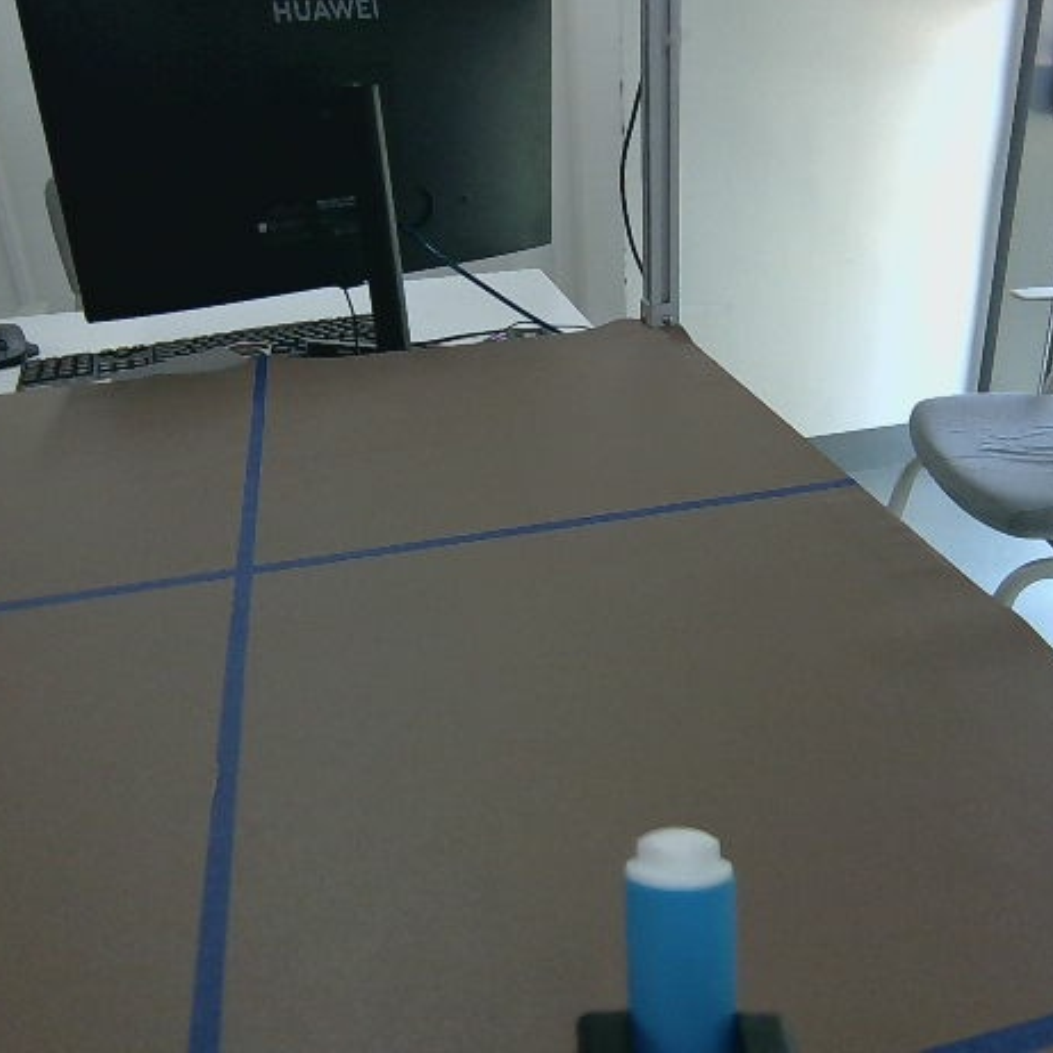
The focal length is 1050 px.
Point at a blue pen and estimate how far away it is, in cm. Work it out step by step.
Location: (680, 928)
Opposite edges: (627, 940), (737, 940)
Apparent size = 737 - 627 = 110 px
Actual size ≈ 1.6 cm
Distance = focal length * actual size / apparent size = 1050 * 1.6 / 110 = 15.3 cm
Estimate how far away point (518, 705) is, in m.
0.510
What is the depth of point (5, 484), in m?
0.755
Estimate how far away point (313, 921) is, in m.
0.395
